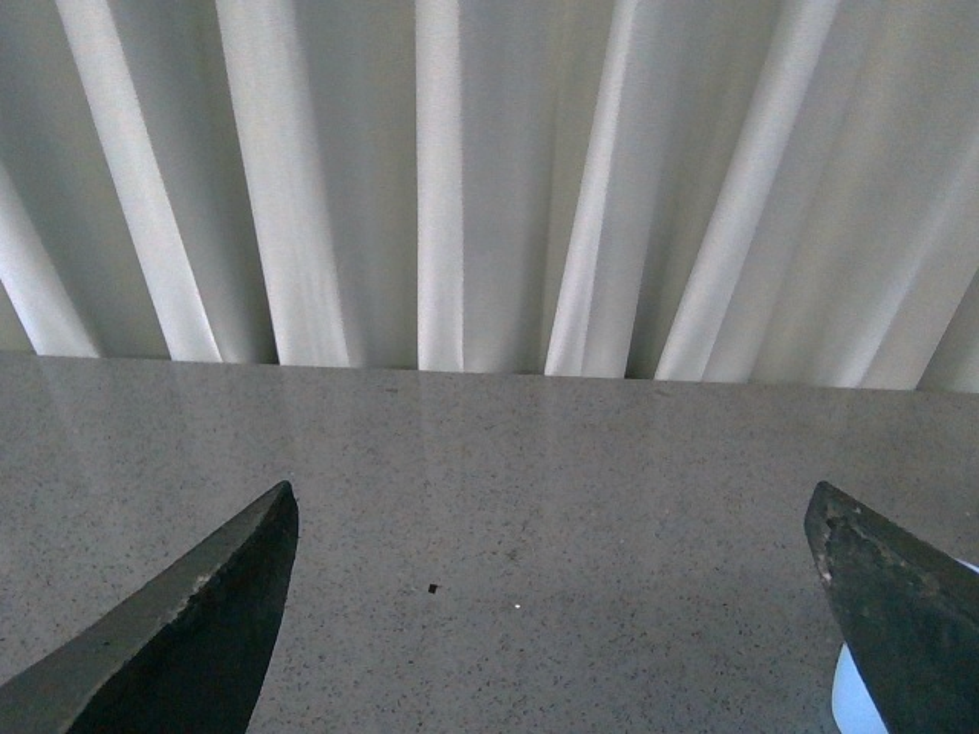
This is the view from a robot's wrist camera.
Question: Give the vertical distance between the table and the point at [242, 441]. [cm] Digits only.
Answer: 0.0

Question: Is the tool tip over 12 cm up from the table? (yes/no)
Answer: Yes.

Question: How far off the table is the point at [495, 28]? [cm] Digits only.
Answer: 32.3

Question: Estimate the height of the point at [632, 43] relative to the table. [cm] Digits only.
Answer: 31.8

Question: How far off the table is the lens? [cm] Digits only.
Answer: 34.3

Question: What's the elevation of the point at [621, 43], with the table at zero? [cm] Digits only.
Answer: 31.7

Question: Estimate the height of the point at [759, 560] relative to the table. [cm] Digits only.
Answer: 0.0

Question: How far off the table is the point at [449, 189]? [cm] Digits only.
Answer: 20.1

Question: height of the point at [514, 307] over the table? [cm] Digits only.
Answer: 6.8

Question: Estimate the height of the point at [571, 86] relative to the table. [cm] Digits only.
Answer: 28.0

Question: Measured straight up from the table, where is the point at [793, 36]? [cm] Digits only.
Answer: 32.7

